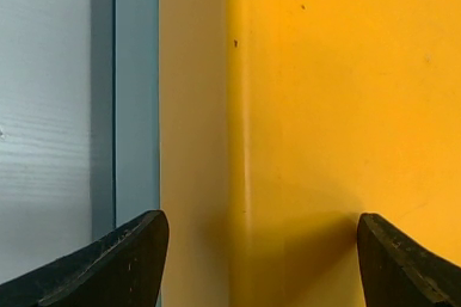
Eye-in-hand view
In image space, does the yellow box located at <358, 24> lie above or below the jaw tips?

Above

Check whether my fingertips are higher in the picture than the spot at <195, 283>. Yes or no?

Yes

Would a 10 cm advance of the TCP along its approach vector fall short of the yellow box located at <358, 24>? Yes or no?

No

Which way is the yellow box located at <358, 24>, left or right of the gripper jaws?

right

